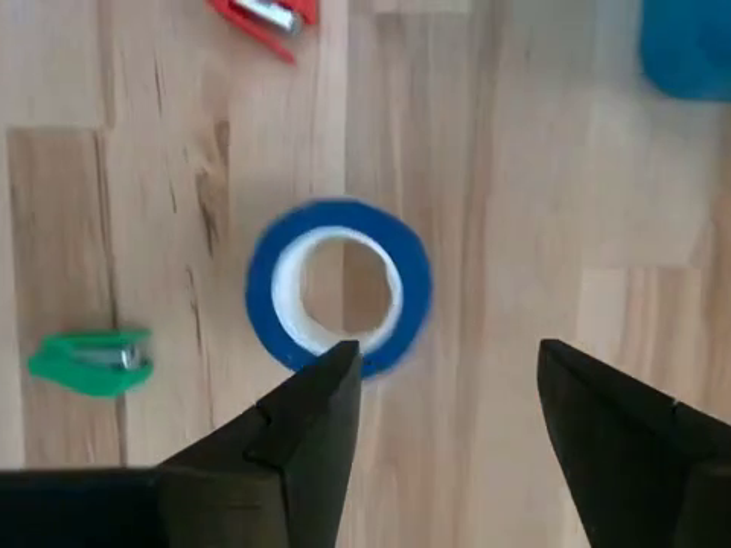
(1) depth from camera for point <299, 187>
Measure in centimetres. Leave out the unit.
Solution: 18.8
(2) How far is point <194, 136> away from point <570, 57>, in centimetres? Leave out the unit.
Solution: 14.1
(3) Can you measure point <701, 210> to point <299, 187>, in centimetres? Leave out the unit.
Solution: 14.7
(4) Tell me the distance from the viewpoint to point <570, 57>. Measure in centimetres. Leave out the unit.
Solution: 16.9
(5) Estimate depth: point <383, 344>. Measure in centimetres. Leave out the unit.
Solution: 16.2
